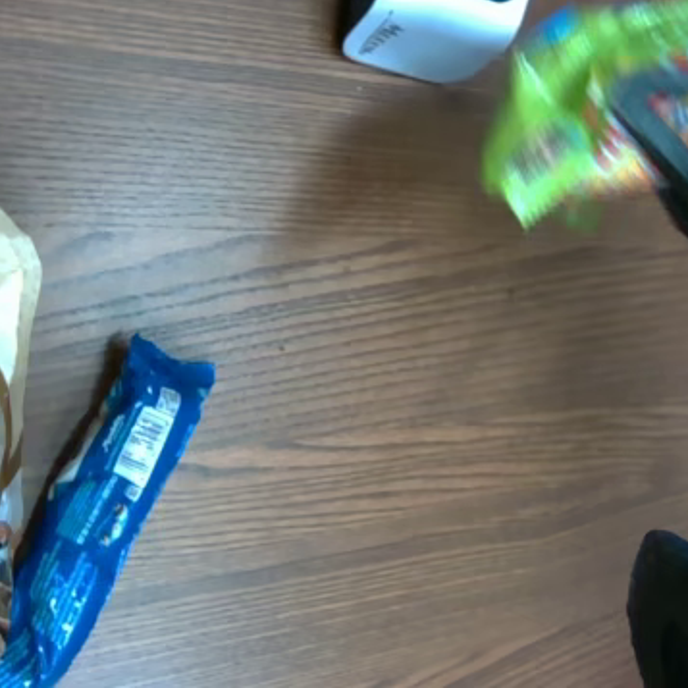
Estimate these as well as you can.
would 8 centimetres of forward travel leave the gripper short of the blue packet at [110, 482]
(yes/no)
yes
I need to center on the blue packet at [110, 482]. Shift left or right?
left
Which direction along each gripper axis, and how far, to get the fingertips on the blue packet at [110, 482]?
left: 8.4 centimetres, then down: 11.5 centimetres, then forward: 16.3 centimetres
